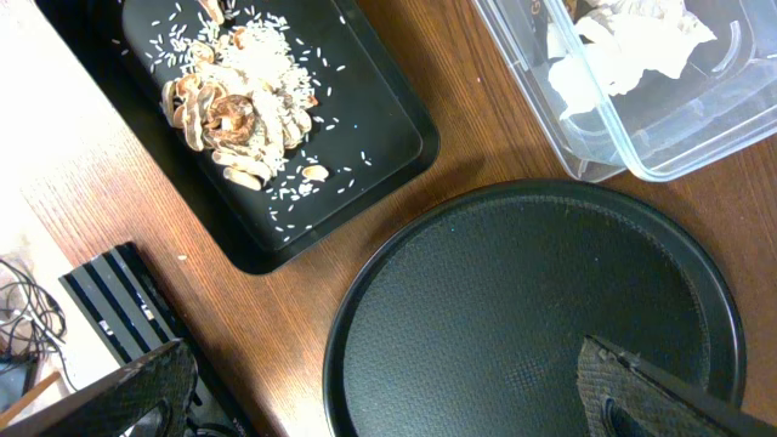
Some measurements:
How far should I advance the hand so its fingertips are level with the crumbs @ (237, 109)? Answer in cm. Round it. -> 24
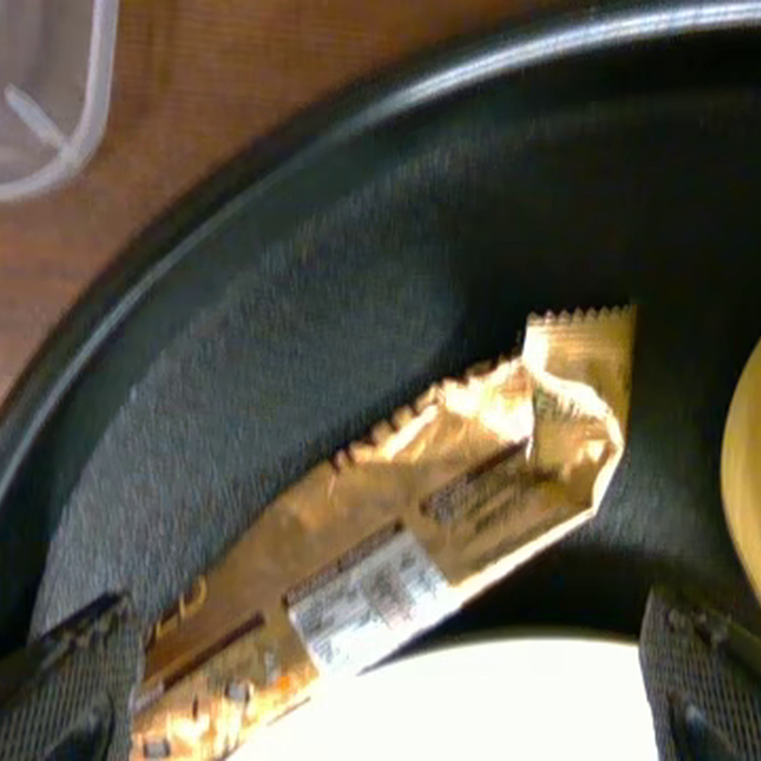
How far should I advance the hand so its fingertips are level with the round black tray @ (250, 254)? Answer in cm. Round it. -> 7
